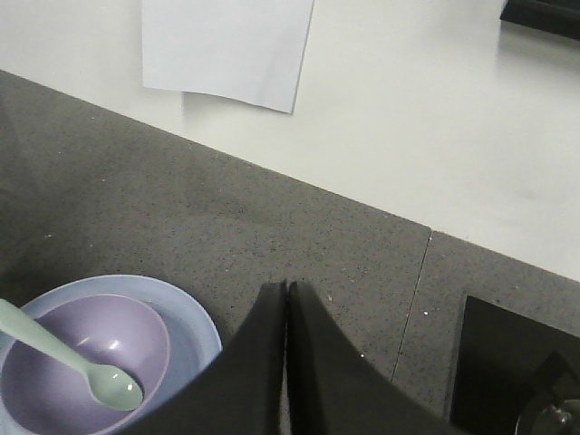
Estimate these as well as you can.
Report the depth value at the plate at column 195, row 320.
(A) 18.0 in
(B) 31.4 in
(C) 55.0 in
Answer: (A) 18.0 in
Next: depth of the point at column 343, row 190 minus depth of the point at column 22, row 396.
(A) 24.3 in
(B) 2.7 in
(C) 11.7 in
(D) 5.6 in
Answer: (C) 11.7 in
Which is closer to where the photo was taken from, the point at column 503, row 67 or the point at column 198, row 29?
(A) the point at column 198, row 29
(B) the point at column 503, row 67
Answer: (B) the point at column 503, row 67
